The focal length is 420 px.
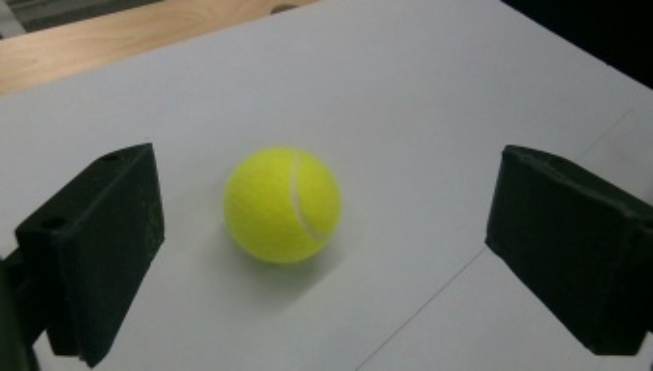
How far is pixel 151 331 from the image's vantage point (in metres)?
0.210

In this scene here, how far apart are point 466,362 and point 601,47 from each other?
2.693 ft

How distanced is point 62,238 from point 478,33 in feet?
1.696

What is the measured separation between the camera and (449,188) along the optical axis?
0.325 metres

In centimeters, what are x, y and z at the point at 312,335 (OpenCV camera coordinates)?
(-0.8, 8.3, 22.8)

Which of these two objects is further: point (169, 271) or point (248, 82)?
point (248, 82)

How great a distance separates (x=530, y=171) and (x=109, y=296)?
0.088 m

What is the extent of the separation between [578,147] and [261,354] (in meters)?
0.342

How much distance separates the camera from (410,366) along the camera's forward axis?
230 millimetres

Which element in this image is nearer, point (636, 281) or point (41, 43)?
point (636, 281)

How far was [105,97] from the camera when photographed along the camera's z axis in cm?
31.1

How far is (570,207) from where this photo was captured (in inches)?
3.23

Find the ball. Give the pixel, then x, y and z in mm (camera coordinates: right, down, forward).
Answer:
(281, 205), at (-23, 10, 210)

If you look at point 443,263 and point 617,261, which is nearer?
point 617,261

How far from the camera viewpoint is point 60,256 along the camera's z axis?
0.063m

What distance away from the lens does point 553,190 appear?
8.6cm

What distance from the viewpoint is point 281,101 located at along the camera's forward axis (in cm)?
34.8

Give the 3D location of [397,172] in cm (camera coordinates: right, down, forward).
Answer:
(5.3, -0.9, 32.3)
